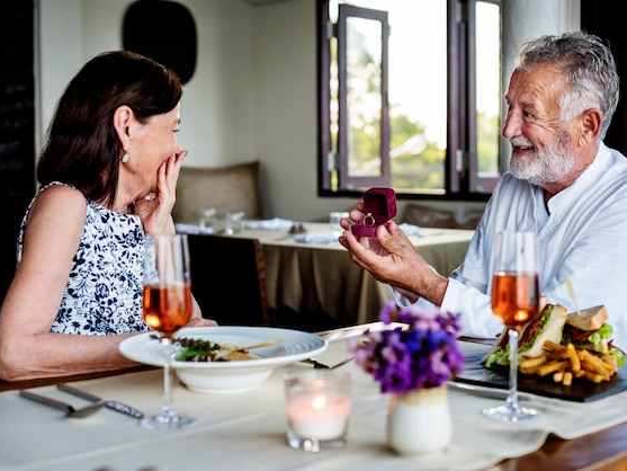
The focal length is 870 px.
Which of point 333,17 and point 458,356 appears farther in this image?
point 333,17

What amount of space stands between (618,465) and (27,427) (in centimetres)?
75

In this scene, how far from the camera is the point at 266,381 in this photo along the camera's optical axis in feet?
4.60

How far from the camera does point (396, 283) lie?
6.68 ft

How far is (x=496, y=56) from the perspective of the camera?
237 inches

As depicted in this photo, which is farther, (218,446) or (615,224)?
(615,224)

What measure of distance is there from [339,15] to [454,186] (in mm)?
1582

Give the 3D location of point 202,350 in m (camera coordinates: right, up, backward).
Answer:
(-0.18, -0.18, -1.38)

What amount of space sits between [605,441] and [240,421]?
0.47 m

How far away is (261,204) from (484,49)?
8.16 ft

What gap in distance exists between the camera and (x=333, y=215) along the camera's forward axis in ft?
14.8

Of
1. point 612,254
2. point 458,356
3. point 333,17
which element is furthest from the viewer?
point 333,17

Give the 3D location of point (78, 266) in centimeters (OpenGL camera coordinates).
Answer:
(-50, -7, -186)

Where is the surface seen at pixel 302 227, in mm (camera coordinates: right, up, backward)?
(-62, 46, -4766)

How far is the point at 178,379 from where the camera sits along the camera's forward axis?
1417 mm

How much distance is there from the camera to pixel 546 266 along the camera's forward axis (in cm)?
213

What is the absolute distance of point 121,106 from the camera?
1901mm

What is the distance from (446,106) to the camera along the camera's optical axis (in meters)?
6.19

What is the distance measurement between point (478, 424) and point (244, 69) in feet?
22.2

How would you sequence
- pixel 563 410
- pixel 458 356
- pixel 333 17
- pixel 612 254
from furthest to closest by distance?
pixel 333 17 → pixel 612 254 → pixel 563 410 → pixel 458 356

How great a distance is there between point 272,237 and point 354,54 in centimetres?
280

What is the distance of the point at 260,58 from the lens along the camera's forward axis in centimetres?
760

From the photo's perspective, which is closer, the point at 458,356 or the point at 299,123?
the point at 458,356
